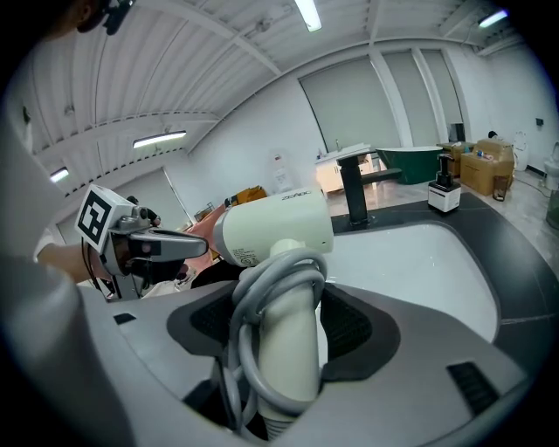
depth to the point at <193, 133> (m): 3.13
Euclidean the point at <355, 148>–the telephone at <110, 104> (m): Telephone not found.
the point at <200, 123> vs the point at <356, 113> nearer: point at <356, 113>
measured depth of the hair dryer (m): 0.10
